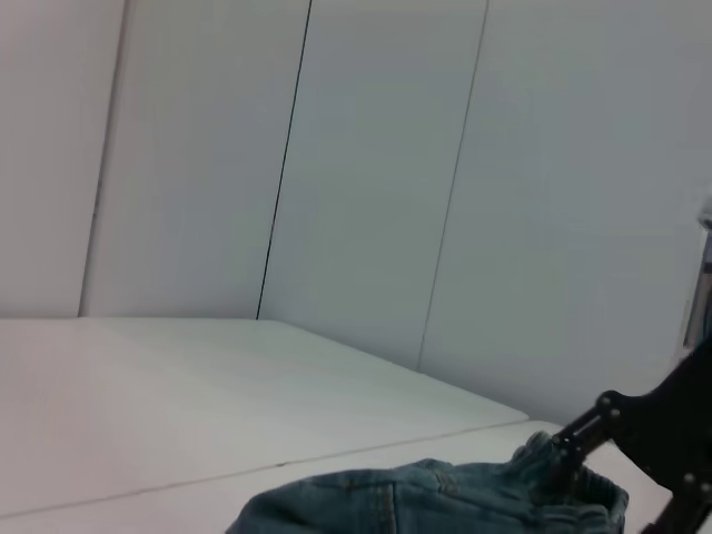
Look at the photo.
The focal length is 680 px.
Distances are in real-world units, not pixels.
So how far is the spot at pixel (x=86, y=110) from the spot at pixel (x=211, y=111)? 23.9 cm.
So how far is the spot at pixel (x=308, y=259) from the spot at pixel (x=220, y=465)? 78.4 cm.
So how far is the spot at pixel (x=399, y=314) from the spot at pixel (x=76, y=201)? 57.0 cm.
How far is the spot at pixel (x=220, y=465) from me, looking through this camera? 59.2 cm.
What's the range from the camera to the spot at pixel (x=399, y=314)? 122.4 cm.
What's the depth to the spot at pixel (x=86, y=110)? 102.6 cm.
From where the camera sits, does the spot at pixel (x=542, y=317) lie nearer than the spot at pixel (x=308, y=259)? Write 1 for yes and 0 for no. 1
